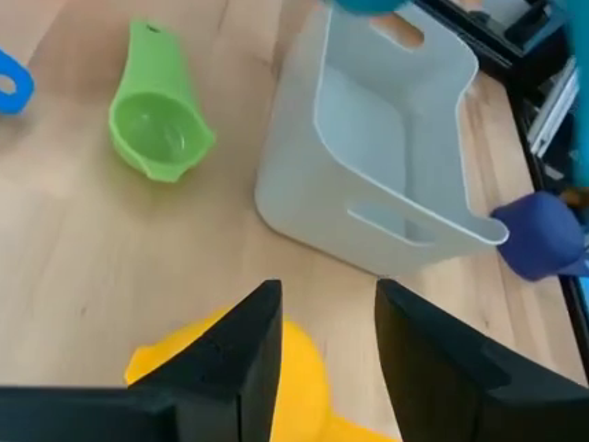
Operator: For alignment with the yellow cup located at <302, 387>, what lateral step should the arm take in cm? Leave out the unit. Use signs: + is right.
Robot: -0.3
Operator: For alignment with the green cup located at <161, 131>, what lateral step should the arm take in cm? Leave out the unit. Count right as positive.
Robot: -8.3
Operator: Gripper-frame vertical error to the green cup located at <161, 131> in cm? Leave out the unit. Use signs: + is down.
Robot: -1.5
